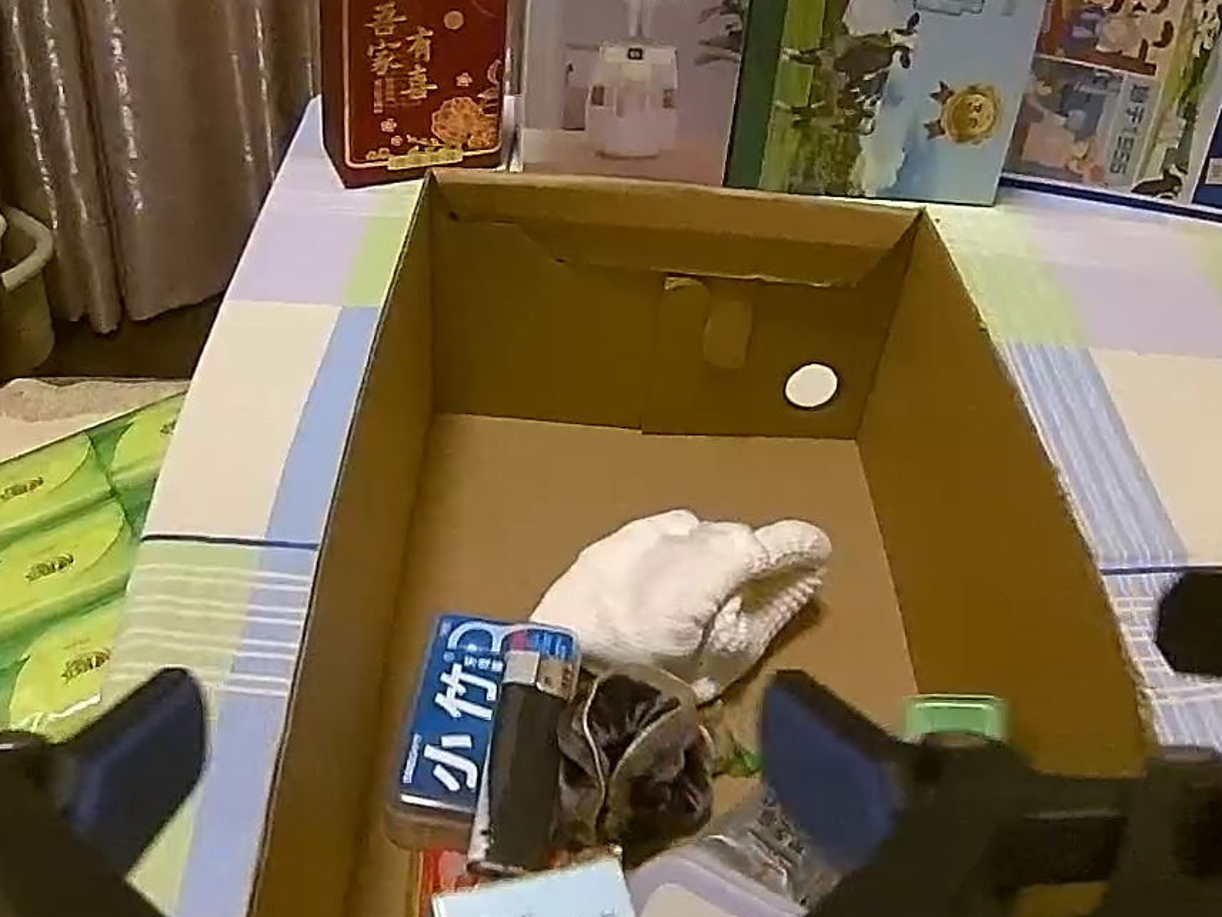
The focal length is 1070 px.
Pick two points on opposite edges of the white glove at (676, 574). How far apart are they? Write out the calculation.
Actual span: about 7.4 cm
Opposite edges: (620, 528), (766, 649)
Apparent span = sqrt((766 - 620)^2 + (649 - 528)^2) = 190 px
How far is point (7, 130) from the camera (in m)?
1.539
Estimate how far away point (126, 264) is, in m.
1.745
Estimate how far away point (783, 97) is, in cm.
63.6
